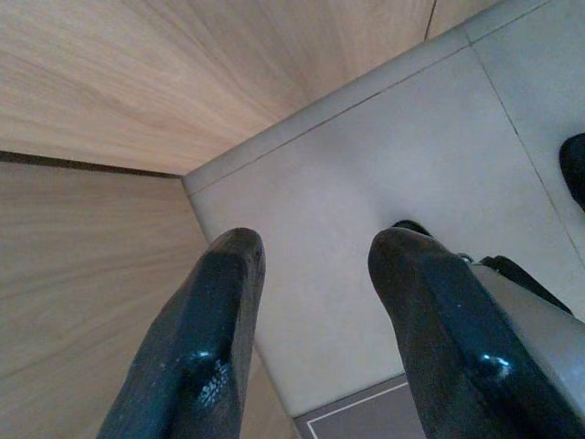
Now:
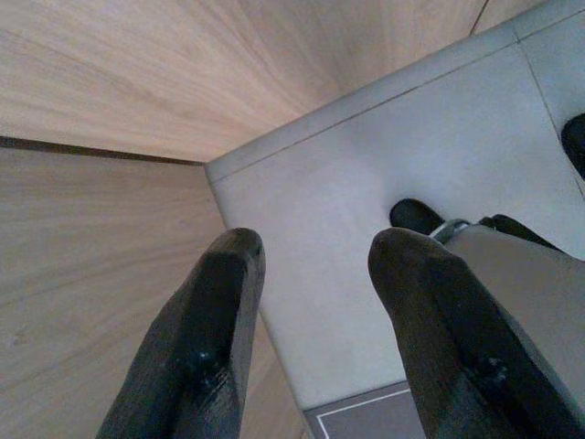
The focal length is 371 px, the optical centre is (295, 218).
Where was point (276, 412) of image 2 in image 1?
[264, 419]
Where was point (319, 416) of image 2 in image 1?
[309, 422]
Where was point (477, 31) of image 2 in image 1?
[431, 36]
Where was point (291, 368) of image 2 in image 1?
[278, 374]
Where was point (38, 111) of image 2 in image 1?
[7, 119]
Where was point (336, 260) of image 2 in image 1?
[316, 263]
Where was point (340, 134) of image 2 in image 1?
[311, 141]
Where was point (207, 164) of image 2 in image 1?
[184, 176]
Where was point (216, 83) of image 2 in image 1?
[181, 90]
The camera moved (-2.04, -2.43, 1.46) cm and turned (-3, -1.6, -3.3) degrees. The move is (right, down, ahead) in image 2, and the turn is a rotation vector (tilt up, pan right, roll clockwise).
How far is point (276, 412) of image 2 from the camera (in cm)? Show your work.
In image 1: (264, 419)
Lens distortion: small
Corrected for the turn = (264, 419) rotated by (3, 1.6, 3.3) degrees = (264, 392)
Shift in y = 392 - 412 = -20 px
Pixels from centre = 392 - 218 = 174 px
Depth = (focal length * move down - pixels from centre * move ahead) / shift = (371 * (-2.43) - 174 * 1.46) / (-20) = (-901.53 - 254.04) / (-20) = -1155.57 / (-20) = 57.8 cm
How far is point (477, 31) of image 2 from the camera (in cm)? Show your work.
In image 1: (431, 36)
Lens distortion: small
Corrected for the turn = (431, 36) rotated by (3, 1.6, 3.3) degrees = (458, 18)
Shift in x = 458 - 477 = -19 px
Pixels from centre = 458 - 295 = 163 px
Depth = (focal length * move right - pixels from centre * move ahead) / shift = (371 * (-2.04) - 163 * 1.46) / (-19) = (-756.84 - 237.98) / (-19) = -994.82 / (-19) = 52.4 cm
